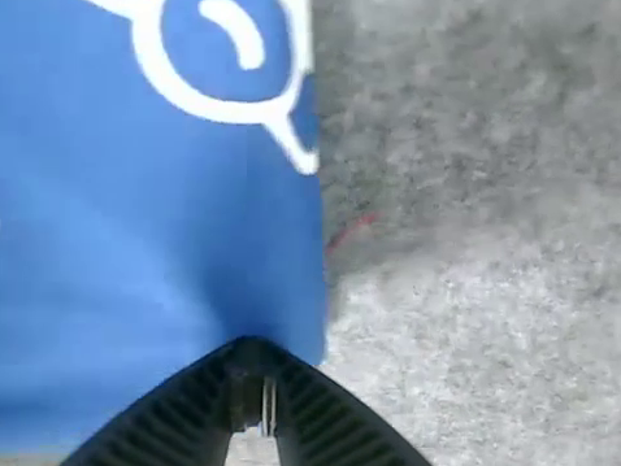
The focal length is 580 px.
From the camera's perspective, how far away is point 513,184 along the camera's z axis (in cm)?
12.8

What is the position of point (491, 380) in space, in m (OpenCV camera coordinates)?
(0.045, 0.037, 0.146)

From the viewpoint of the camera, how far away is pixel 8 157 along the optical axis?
0.117 metres

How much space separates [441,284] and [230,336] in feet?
0.165

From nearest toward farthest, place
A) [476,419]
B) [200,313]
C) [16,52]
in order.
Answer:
[16,52], [200,313], [476,419]

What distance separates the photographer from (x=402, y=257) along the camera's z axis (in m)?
0.134

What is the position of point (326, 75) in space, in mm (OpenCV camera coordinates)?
(3, -32, 120)

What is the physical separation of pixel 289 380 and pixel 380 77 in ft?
0.208

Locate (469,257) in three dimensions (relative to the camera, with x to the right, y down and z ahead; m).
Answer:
(0.036, 0.006, 0.134)

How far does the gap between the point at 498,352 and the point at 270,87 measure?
0.274ft

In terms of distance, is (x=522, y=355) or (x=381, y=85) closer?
(x=381, y=85)

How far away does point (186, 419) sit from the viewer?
100 mm

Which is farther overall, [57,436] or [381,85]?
[57,436]

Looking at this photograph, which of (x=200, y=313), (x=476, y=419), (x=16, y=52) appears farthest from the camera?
(x=476, y=419)

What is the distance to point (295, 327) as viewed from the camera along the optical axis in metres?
0.133

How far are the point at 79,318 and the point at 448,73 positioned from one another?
0.096 m

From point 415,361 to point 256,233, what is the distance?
54mm

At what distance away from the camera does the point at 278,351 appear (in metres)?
0.124

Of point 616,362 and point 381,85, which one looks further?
point 616,362

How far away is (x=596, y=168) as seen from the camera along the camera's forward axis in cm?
12.6

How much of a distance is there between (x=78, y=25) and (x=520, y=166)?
0.092 m

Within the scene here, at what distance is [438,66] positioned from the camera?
0.119 meters

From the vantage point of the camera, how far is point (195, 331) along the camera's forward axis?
132 mm
